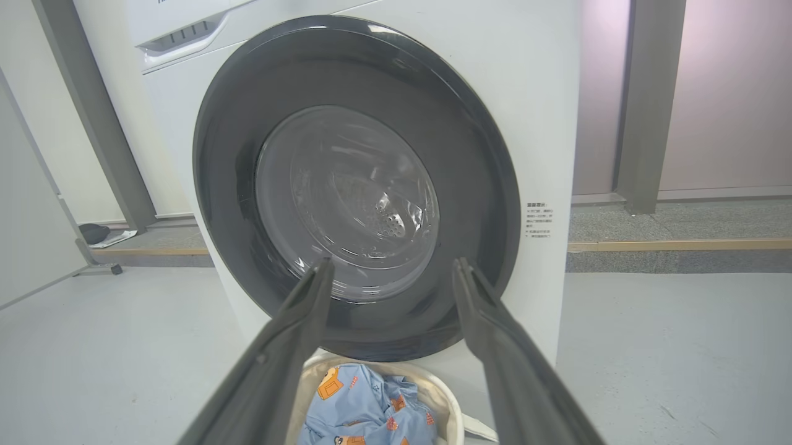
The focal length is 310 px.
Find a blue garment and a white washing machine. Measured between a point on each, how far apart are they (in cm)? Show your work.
Blue garment: at (367, 410), depth ≈ 43.0 cm
White washing machine: at (367, 121), depth ≈ 39.2 cm
Offset in the image plane ≈ 39.9 cm
Depth offset = 43.0 − 39.2 = 3.8 cm
Straight-line distance = √(offset in the image plane² + depth offset²) = √(39.9² + 3.8²) = 40.1 cm
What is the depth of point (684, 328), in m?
0.733
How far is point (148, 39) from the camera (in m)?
0.436
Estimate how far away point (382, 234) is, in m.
0.486
